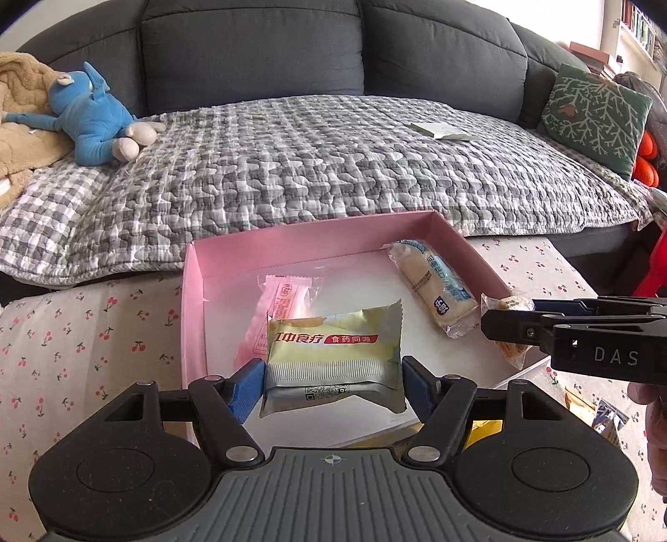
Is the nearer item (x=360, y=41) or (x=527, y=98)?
(x=360, y=41)

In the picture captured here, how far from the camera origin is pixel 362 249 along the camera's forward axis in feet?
1.05

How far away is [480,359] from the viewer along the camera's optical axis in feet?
0.79

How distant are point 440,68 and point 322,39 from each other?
33.3 centimetres

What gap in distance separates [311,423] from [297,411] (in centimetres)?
1.3

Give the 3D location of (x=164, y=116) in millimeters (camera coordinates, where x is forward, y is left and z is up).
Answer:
(532, 371, 377)

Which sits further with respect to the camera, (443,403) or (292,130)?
(292,130)

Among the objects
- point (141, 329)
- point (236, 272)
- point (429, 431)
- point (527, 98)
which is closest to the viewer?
point (429, 431)

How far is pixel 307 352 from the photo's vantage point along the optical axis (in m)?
0.15

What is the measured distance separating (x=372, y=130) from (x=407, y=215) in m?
0.21

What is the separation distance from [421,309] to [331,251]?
0.11m

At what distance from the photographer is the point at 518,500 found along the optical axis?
3.9 cm

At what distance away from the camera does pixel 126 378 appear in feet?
0.68

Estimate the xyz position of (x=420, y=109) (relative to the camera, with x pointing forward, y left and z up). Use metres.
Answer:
(0.629, -0.204, 0.424)

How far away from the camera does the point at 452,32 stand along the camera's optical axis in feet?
2.05

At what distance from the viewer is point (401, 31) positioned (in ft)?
2.01

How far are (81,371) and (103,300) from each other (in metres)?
0.08

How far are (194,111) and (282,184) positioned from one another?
43.3 cm

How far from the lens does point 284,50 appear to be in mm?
577

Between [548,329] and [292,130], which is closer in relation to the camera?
[548,329]

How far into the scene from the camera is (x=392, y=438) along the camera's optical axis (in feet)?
0.52

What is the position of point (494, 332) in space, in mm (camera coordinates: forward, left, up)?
(150, -86, -23)

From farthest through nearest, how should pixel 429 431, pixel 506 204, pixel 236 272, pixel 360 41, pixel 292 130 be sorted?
pixel 360 41 → pixel 292 130 → pixel 506 204 → pixel 236 272 → pixel 429 431
